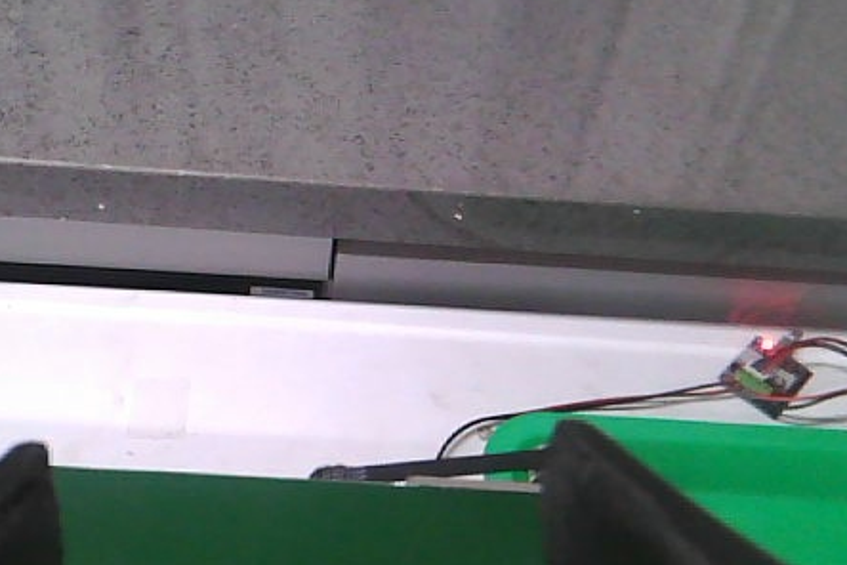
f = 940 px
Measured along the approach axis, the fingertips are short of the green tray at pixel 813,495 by 303 mm.
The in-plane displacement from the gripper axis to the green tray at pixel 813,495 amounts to 255 mm right and 211 mm down.
